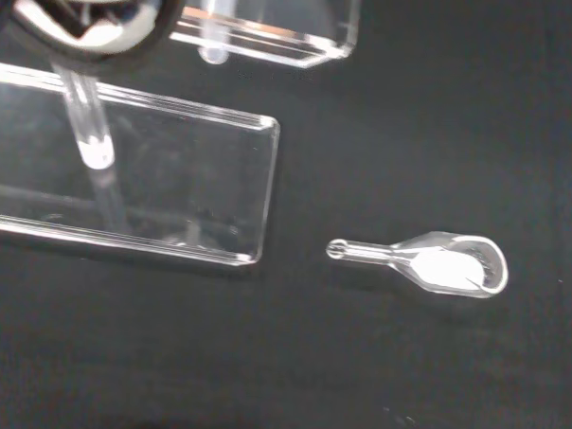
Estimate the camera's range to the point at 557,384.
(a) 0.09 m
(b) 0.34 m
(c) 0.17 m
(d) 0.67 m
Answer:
(b)
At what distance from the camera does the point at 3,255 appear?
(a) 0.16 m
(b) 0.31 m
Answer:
(b)
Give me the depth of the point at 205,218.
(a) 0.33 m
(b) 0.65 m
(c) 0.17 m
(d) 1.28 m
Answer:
(a)
